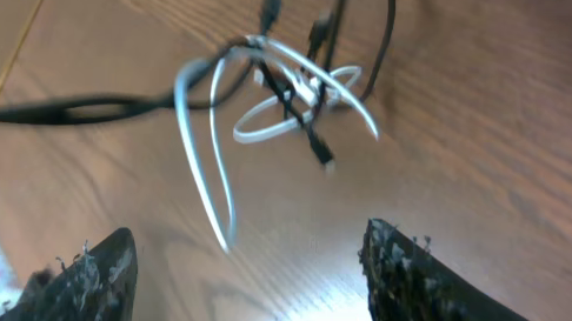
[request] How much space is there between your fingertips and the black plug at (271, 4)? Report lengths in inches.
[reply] Distance from the fingertips to the black plug at (271, 4): 14.2in.
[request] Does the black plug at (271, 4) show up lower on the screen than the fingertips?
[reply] No.
